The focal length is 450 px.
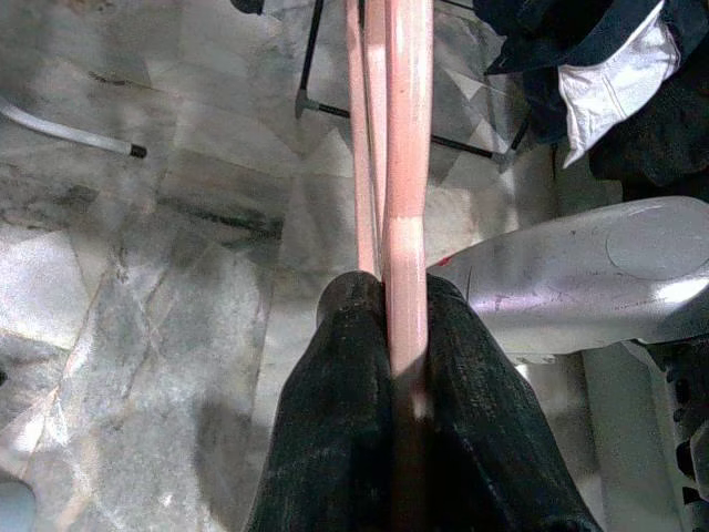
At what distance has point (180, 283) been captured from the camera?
80.5 centimetres

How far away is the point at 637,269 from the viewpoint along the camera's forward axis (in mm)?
262

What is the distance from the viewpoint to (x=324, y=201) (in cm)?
96.6

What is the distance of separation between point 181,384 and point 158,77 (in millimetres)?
692

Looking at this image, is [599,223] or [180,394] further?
[180,394]

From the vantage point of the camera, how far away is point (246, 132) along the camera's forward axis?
0.994 metres

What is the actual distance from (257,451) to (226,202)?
1.566 feet

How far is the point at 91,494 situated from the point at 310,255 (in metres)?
0.522

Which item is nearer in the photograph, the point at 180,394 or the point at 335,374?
the point at 335,374

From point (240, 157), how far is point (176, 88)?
231 millimetres

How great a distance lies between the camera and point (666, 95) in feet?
1.791

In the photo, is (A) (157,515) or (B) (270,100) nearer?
(A) (157,515)

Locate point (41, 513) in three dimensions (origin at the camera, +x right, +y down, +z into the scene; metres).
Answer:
(-0.435, 0.342, 0.620)

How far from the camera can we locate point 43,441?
25.85 inches

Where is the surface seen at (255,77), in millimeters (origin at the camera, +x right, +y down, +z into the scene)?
(-242, -459, 1078)

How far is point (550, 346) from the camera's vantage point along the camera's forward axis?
317 mm

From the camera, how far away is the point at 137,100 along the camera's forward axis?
0.957 m

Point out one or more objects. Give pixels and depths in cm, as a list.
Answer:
- pink bars (404, 166): 6.6 cm
